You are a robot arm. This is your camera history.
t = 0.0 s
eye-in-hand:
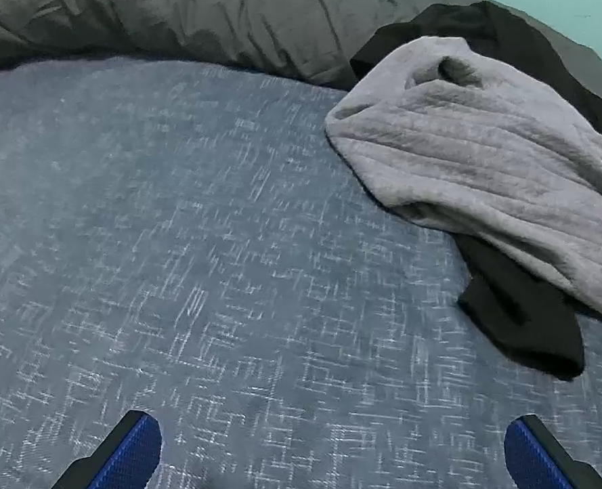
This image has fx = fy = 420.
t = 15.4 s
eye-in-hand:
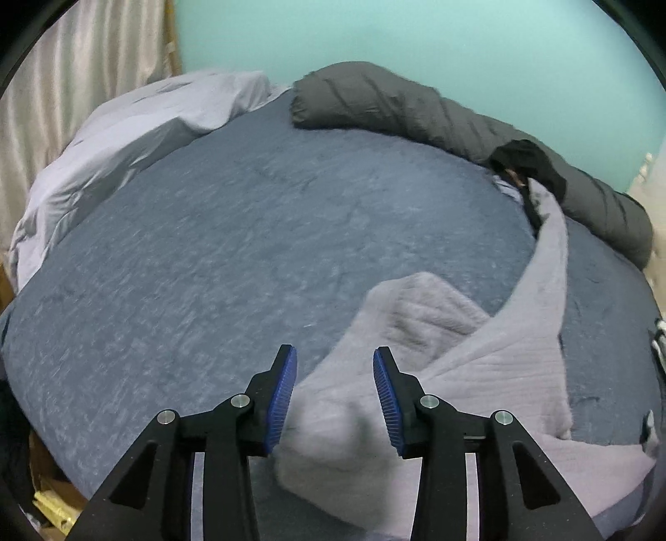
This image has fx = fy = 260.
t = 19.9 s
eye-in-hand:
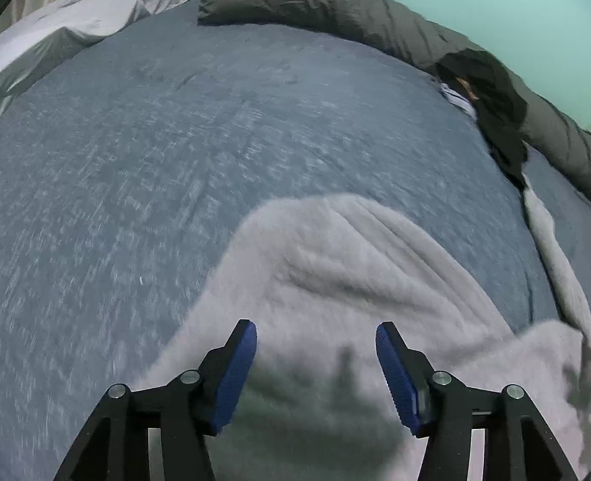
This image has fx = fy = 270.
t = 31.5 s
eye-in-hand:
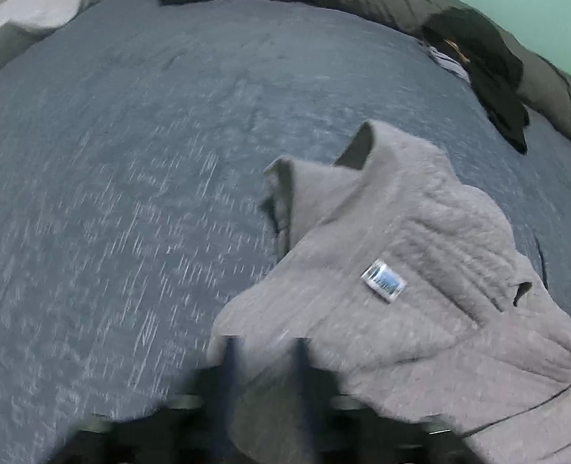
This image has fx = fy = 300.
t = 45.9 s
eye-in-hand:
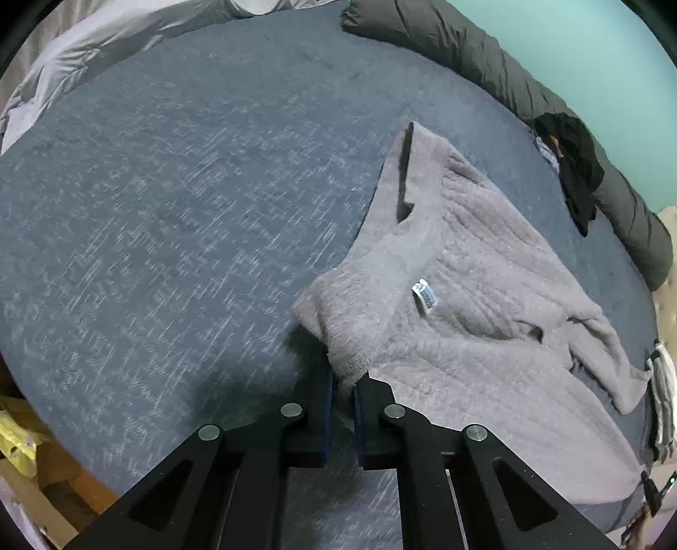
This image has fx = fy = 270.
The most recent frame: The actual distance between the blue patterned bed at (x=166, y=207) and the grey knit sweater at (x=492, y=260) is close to 0.316 m.
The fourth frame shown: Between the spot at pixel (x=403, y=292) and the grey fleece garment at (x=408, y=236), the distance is 0.031 m.
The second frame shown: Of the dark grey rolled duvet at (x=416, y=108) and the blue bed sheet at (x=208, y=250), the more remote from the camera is the dark grey rolled duvet.
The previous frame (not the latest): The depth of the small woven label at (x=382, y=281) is 0.153 m.
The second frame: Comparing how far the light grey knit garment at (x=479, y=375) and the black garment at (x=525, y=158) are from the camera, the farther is the black garment.
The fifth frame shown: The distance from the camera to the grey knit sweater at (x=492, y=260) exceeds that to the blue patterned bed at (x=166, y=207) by 0.064 m.
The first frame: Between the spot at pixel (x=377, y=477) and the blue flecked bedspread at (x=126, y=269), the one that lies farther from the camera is the blue flecked bedspread at (x=126, y=269).
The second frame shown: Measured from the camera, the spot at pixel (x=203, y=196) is 0.422 m away.
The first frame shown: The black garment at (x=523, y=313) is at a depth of 0.257 m.
